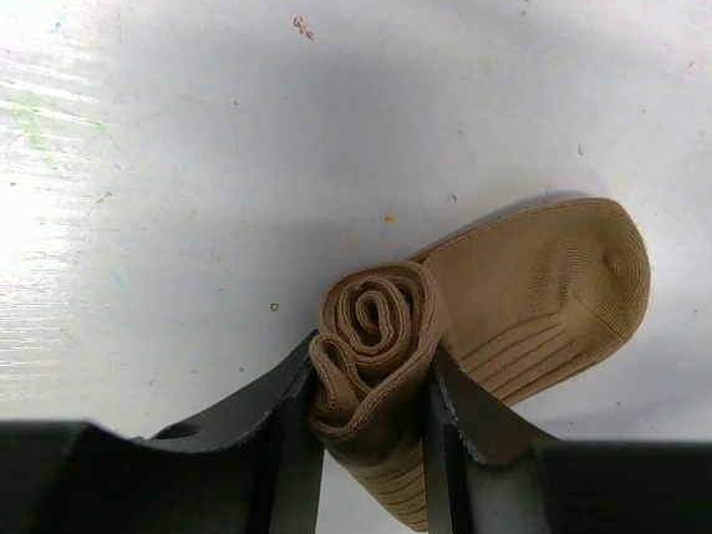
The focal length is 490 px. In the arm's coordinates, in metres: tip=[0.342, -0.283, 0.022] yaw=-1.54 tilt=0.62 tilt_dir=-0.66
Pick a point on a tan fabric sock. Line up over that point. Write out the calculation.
Tan fabric sock: at (532, 295)
Going straight down, the gripper lands at: (377, 343)
Gap right in the image ≈ 0.060 m
Gap up in the image ≈ 0.004 m
Image right, in the arm's axes = (cos(yaw), sin(yaw)) = (cos(-1.54), sin(-1.54)) = (0.031, -1.000)
Image up, in the arm's axes = (-sin(yaw), cos(yaw)) = (1.000, 0.031)
Move = gap right × image right + gap up × image up = 0.060 × (0.031, -1.000) + 0.004 × (1.000, 0.031) = (0.006, -0.060) m
New position = tip + move = (0.342, -0.283) + (0.006, -0.060) = (0.348, -0.343) m
Distance to move = √(0.006² + (-0.060)²) = 0.060 m
Lined up before the move (within 0.02 m)? 0.060 ≥ 0.02, so no
